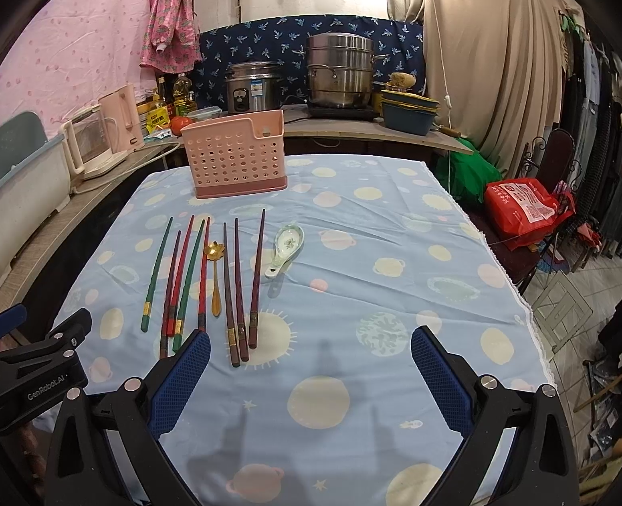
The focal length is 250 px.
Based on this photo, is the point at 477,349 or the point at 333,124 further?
the point at 333,124

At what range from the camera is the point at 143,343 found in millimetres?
215

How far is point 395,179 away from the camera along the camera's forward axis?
1.634 feet

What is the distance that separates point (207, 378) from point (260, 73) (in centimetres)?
109.3

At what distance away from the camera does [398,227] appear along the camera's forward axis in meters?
0.36

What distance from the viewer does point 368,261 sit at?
307 millimetres

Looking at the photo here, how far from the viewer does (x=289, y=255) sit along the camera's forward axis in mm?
315

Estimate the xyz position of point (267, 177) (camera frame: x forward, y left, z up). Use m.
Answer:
(0.448, 0.081, 0.141)

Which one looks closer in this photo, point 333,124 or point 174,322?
point 174,322

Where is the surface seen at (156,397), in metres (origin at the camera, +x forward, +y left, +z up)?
(0.058, 0.050, -0.046)

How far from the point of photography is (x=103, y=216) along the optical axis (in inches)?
22.16

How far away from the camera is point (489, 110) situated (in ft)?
2.89

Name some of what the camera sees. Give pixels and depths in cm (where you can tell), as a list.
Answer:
- blue planet-print cloth (390, 249): 32.4 cm
- white ceramic spoon (285, 245): 33.1 cm
- pink perforated utensil holder (239, 155): 40.8 cm
- gold flower spoon (215, 273): 29.7 cm
- red bag (525, 205)

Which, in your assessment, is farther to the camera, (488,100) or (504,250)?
(488,100)

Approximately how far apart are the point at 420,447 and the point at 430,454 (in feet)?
0.04

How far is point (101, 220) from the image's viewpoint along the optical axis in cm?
55.8

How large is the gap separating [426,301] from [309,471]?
21.3 centimetres

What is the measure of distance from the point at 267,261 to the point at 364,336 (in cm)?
15.2
